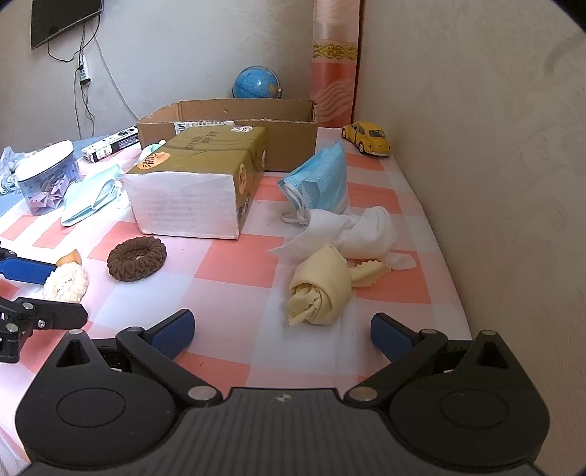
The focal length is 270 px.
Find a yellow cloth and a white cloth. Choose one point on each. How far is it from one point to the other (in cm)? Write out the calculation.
Yellow cloth: at (322, 283), depth ≈ 14.1 cm
White cloth: at (367, 235), depth ≈ 17.6 cm
Gap across the image ≈ 4.4 cm
Depth gap = 17.6 - 14.1 = 3.5 cm
Distance = √(gap across the image² + depth gap²) = √(4.4² + 3.5²) = 5.6 cm
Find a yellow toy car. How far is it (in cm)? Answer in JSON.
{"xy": [367, 136], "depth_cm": 37.5}
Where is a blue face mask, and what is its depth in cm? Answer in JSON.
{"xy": [84, 197], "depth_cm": 23.1}
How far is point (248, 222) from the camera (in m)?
0.236
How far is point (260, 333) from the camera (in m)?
0.150
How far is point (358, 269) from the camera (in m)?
0.165
